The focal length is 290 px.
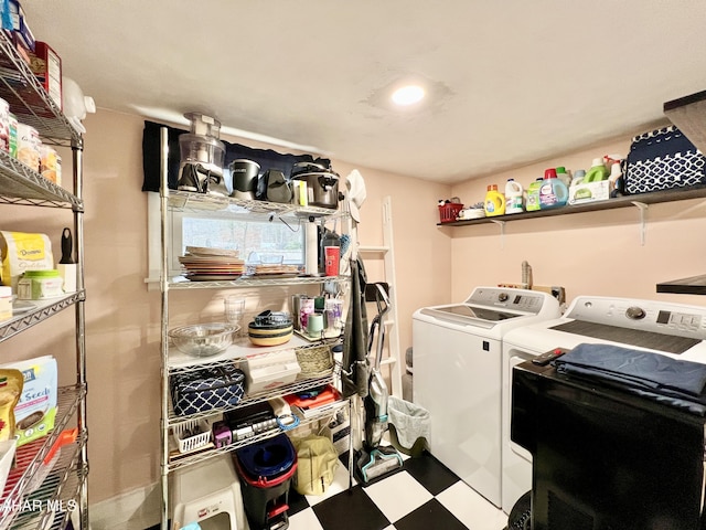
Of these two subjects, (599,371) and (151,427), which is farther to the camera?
(151,427)

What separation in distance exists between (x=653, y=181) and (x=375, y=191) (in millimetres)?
1669

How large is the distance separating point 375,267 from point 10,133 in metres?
2.02

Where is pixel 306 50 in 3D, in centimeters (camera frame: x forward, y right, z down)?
(104, -17, -78)

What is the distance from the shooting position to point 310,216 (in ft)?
6.18

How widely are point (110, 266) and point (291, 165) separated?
1.16 meters

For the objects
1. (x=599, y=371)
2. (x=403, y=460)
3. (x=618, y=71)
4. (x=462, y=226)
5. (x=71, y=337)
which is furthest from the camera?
(x=462, y=226)

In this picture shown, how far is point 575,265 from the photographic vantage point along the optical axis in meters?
2.05

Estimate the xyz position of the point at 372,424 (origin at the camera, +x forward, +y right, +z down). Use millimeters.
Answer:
(1869, 126, 1040)

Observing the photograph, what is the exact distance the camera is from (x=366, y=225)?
2.36 m

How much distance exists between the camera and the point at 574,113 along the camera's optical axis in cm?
148

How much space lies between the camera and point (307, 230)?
172 centimetres

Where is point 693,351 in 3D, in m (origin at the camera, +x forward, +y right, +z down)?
(1.14, 1.36, 0.35)

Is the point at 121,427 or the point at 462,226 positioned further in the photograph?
the point at 462,226

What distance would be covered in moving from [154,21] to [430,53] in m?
0.92

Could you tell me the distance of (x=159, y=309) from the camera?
5.16ft

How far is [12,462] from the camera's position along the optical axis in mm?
731

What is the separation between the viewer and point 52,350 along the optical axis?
4.37ft

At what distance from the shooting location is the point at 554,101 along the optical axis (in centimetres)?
136

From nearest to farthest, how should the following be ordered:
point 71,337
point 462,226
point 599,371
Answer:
point 599,371 < point 71,337 < point 462,226

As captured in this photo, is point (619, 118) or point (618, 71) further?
point (619, 118)

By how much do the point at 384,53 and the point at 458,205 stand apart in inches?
70.8

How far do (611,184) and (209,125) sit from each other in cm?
229
